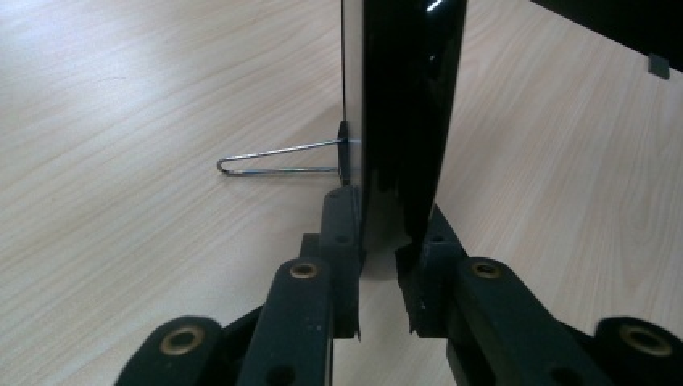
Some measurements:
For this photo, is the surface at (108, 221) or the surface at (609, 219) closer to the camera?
The surface at (108, 221) is in front.

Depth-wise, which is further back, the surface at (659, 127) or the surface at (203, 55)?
The surface at (659, 127) is deeper.

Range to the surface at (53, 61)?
Close to 23.0 cm.

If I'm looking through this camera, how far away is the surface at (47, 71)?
It's roughly 22.4 cm from the lens.

